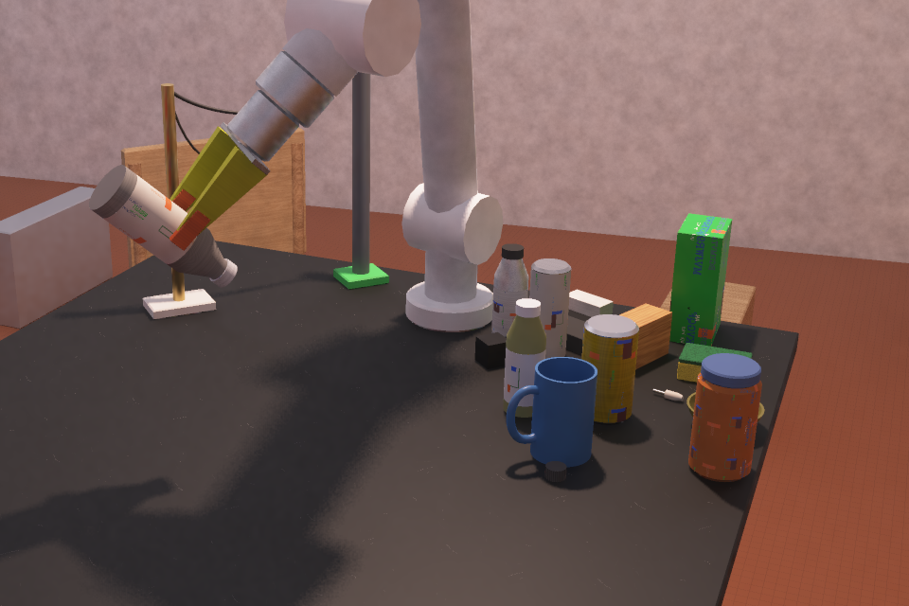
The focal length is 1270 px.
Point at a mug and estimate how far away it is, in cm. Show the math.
Location: (559, 411)
Endpoints: (546, 462), (554, 357)
Apparent size = √((554 - 546)² + (462 - 357)²) = 105 px
Real size ≈ 12.2 cm
Distance from the camera = focal length × real size / apparent size = 1270 × 12.2 / 105 = 147.6 cm
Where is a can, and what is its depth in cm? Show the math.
Location: (613, 365)
Endpoints: (604, 424), (612, 315)
Apparent size = √((612 - 604)² + (424 - 315)²) = 109 px
Real size ≈ 13.3 cm
Distance from the camera = focal length × real size / apparent size = 1270 × 13.3 / 109 = 155.0 cm
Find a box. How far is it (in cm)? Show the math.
Location: (699, 278)
Endpoints: (673, 276), (725, 282)
Apparent size = √((725 - 673)² + (282 - 276)²) = 52 px
Real size ≈ 7.1 cm
Distance from the camera = focal length × real size / apparent size = 1270 × 7.1 / 52 = 173.4 cm
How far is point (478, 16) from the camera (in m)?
4.72
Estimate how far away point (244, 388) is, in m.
1.62
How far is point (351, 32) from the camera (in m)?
1.29
